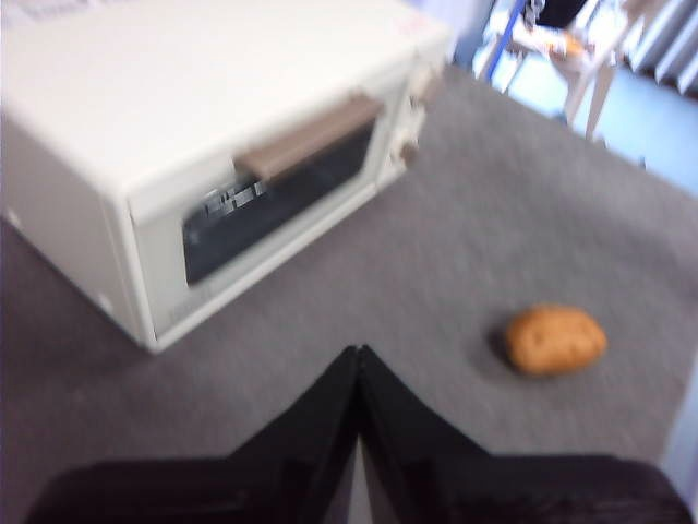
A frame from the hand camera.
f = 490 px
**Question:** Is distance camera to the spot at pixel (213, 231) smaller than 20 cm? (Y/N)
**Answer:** N.

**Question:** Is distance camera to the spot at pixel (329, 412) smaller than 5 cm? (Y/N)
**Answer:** N.

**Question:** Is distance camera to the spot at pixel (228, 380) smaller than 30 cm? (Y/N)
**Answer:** N.

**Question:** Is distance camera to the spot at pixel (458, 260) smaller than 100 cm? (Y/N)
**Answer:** Y.

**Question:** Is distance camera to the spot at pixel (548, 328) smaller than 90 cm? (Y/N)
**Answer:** Y.

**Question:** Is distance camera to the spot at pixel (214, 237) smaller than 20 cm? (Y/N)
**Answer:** N.

